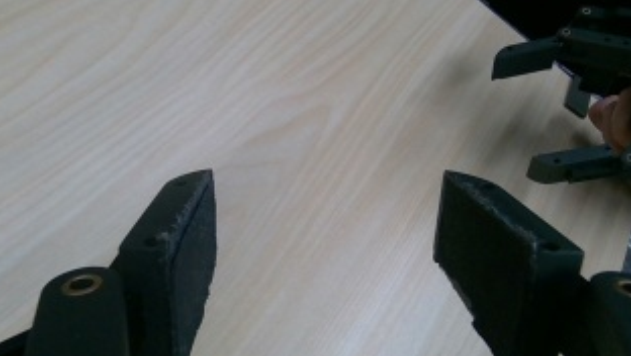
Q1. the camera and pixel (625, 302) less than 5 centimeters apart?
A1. Nope.

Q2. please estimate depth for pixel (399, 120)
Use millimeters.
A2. In this image, the depth of pixel (399, 120) is roughly 314 millimeters.

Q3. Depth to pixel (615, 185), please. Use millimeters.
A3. Pixel (615, 185) lies at roughly 368 millimeters from the camera.

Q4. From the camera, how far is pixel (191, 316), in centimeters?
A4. The depth of pixel (191, 316) is 7.9 centimeters.

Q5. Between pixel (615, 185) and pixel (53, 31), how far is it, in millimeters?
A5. The distance separating pixel (53, 31) and pixel (615, 185) is roughly 423 millimeters.

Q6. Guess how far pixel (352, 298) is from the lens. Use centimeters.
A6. The range from the camera to pixel (352, 298) is 24.6 centimeters.

